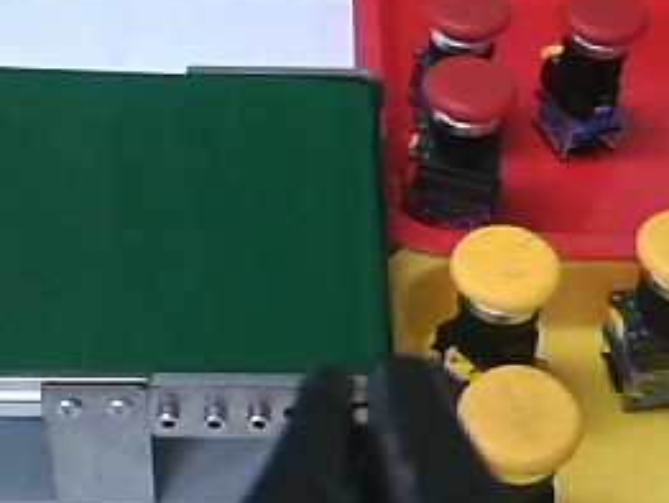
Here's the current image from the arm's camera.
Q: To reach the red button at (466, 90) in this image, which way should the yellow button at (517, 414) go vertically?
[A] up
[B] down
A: [A]
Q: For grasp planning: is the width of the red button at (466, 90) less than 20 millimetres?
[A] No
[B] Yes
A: [A]
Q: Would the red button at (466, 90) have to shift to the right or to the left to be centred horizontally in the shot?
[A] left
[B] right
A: [A]
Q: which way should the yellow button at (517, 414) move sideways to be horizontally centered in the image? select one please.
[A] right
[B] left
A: [B]
